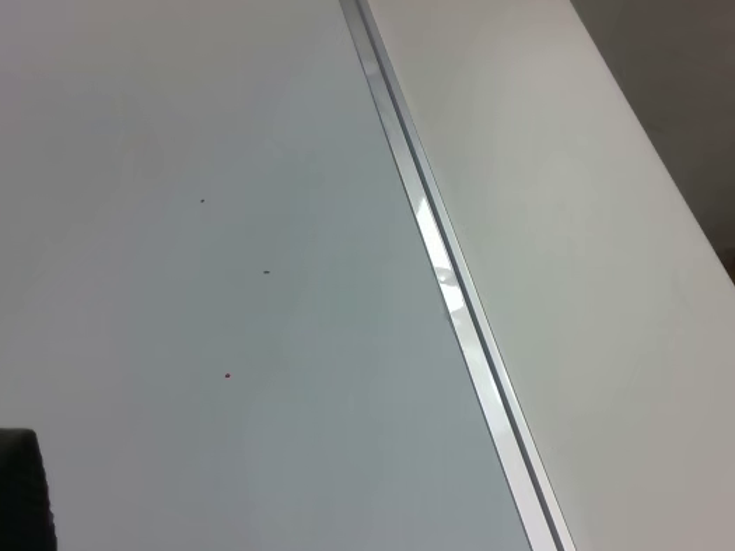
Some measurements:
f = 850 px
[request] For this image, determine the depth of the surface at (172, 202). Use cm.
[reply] 48.7 cm
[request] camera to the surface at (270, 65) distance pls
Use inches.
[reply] 22.1 in
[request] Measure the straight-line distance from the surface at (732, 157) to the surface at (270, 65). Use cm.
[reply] 73.2 cm
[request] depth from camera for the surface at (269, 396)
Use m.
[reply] 0.405 m
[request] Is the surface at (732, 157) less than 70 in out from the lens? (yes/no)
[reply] Yes
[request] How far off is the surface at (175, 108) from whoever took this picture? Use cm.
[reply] 53.7 cm
